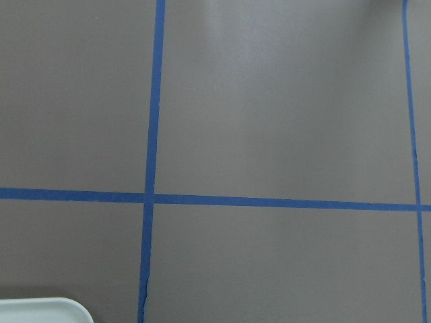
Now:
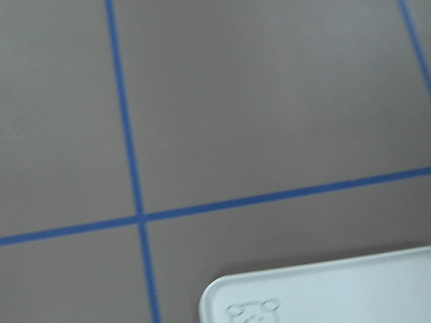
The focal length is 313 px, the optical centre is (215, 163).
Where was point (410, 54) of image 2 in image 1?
[144, 50]
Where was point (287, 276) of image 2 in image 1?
out of view
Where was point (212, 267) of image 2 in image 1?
out of view
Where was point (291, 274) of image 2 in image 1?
out of view
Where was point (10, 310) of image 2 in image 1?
out of view
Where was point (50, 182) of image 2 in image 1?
out of view
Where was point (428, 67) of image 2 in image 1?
[160, 73]
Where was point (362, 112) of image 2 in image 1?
[49, 100]
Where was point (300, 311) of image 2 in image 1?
out of view
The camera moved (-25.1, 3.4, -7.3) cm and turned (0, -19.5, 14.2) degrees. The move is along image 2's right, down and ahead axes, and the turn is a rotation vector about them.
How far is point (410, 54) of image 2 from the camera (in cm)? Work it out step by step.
Match in image 1: (144, 50)
Lens distortion: small
Corrected for the turn = (144, 50) rotated by (0, 19.5, -14.2) degrees = (226, 61)
Shift in x = 226 − 410 = -184 px
Pixels from centre = 226 − 215 = 11 px
Depth = (focal length × move right − pixels from centre × move ahead) ÷ shift = (313 × (-25.1) − 11 × (-7.3)) ÷ (-184) = (-7856.3 − (-80.3)) ÷ (-184) = -7776 ÷ (-184) = 42.3 cm
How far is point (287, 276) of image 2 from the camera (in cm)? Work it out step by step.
Match in image 1: out of view, so can't triangulate
Estimated depth ≈ 37.0 cm
